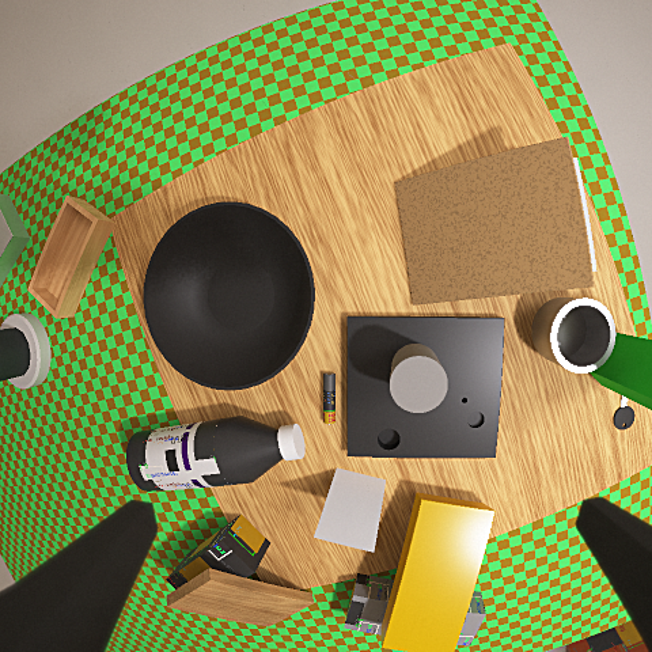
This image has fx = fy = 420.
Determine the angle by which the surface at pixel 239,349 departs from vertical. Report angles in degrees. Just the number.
52
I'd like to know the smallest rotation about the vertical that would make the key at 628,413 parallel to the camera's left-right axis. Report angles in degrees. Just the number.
89
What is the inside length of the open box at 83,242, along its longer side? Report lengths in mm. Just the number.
103
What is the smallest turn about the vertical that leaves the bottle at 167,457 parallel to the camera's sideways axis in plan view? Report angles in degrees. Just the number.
14
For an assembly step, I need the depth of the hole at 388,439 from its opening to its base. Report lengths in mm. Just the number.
13
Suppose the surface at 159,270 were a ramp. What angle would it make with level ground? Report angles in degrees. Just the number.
62
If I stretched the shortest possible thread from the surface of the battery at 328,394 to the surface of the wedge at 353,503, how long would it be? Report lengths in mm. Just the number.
45
